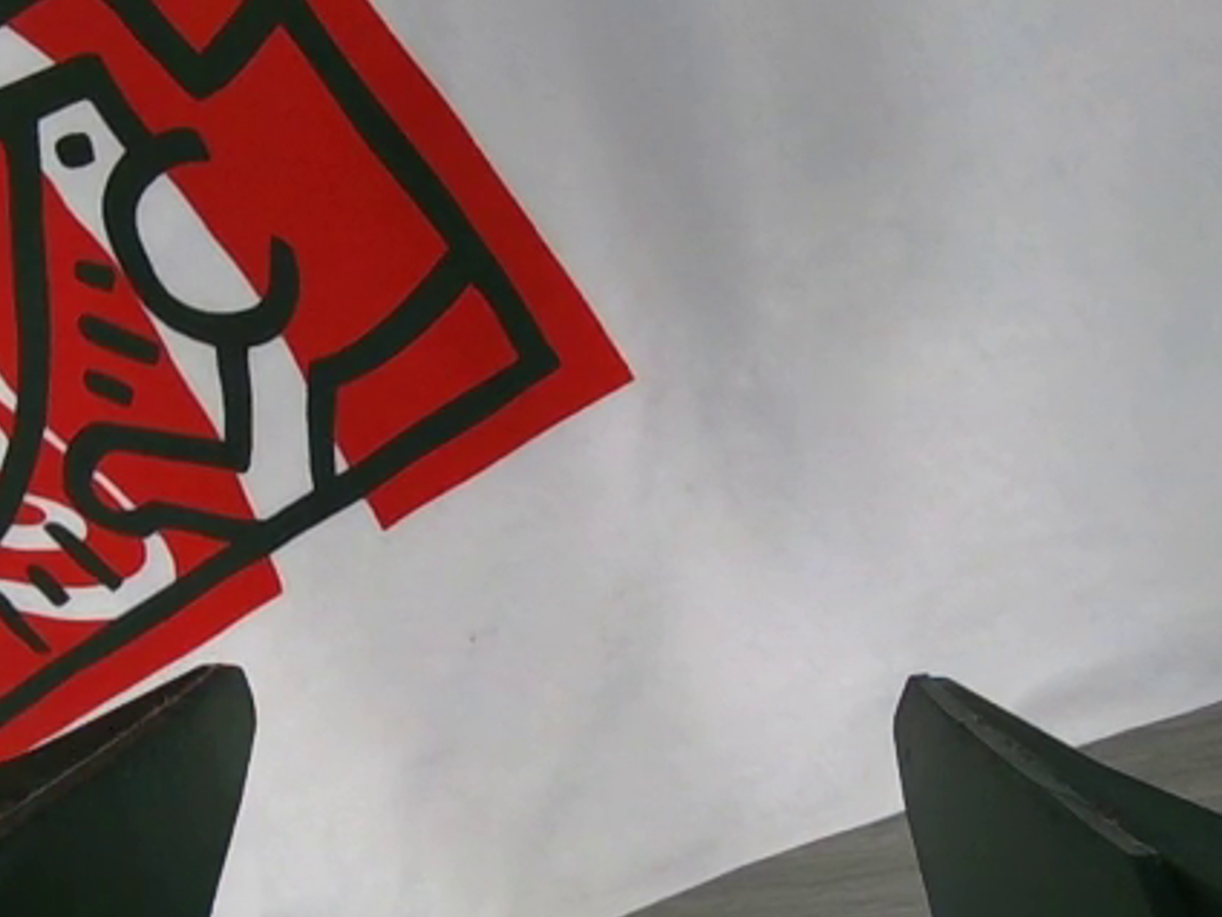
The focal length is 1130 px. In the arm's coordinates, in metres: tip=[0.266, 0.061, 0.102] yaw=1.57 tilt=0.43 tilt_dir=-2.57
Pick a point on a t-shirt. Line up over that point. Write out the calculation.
T-shirt: at (592, 321)
Spot straight below the gripper: (678, 431)
Offset right in the picture ≈ -0.017 m
Offset up in the picture ≈ 0.021 m
Picture right, in the arm's axes = (cos(yaw), sin(yaw)) = (cos(1.57), sin(1.57)) = (0.001, 1.000)
Picture up, in the arm's axes = (-sin(yaw), cos(yaw)) = (-1.000, 0.001)
Move = offset right · picture right + offset up · picture up = -0.017 · (0.001, 1.000) + 0.021 · (-1.000, 0.001) = (-0.021, -0.017) m
Goal = tip + move = (0.266, 0.061) + (-0.021, -0.017) = (0.245, 0.044) m
Length of the move = √((-0.021)² + (-0.017)²) = 0.027 m
Lined up before the move (within 0.02 m)? 0.027 ≥ 0.02, so no
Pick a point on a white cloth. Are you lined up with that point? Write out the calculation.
White cloth: at (1021, 223)
Spot straight below the gripper: (678, 431)
Offset right in the picture ≈ 0.057 m
Offset up in the picture ≈ 0.044 m
Picture right, in the arm's axes = (cos(yaw), sin(yaw)) = (cos(1.57), sin(1.57)) = (0.001, 1.000)
Picture up, in the arm's axes = (-sin(yaw), cos(yaw)) = (-1.000, 0.001)
Move = offset right · picture right + offset up · picture up = 0.057 · (0.001, 1.000) + 0.044 · (-1.000, 0.001) = (-0.044, 0.057) m
Goal = tip + move = (0.266, 0.061) + (-0.044, 0.057) = (0.222, 0.118) m
Length of the move = √((-0.044)² + 0.057²) = 0.072 m
Lined up (within 0.02 m)? 0.072 ≥ 0.02, so no
